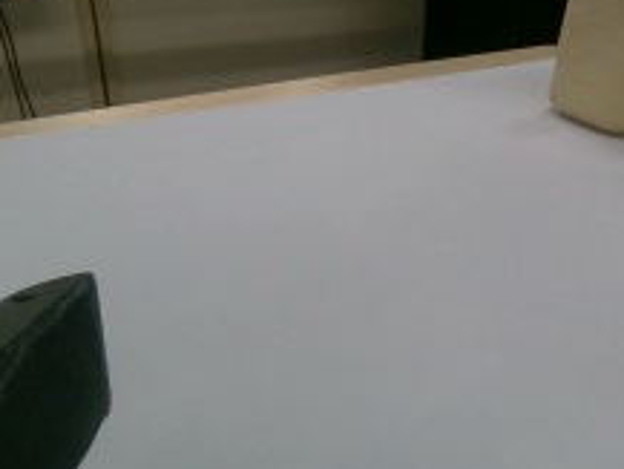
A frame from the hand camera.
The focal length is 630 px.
Tell me: pixel (x=188, y=87) or pixel (x=386, y=228), which is nearer the camera?
Answer: Pixel (x=386, y=228)
Tell me how far into the scene pixel (x=133, y=248) sits, measured from the camera.
Answer: 30.7 centimetres
Is the separation between pixel (x=516, y=438) and the camera under 31 centimetres? (Y/N)
Answer: Y
whether pixel (x=104, y=237) is farther from the viewer than pixel (x=222, y=384)
(Y/N)
Answer: Y
Distance of pixel (x=349, y=386) from the lens?
Answer: 22.9 centimetres
